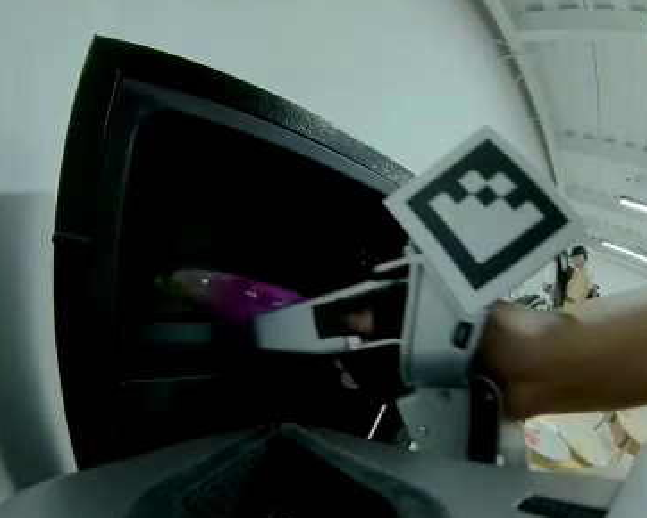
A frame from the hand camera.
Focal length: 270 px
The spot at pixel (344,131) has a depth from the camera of 0.210 m.
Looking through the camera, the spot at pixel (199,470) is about 0.059 m away.
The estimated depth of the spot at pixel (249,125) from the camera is 0.160 m.
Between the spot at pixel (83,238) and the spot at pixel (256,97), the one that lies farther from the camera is the spot at pixel (256,97).
